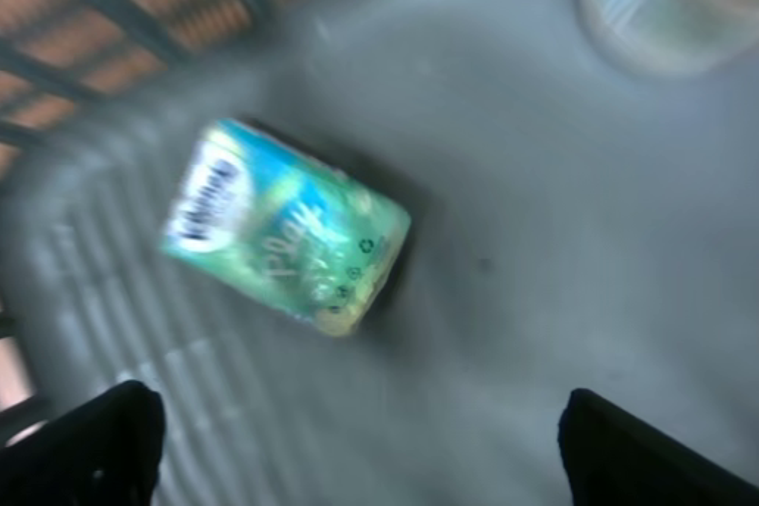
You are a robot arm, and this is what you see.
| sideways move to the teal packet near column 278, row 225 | Left by 2.6 cm. |
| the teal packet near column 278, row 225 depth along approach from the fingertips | 7.1 cm. |
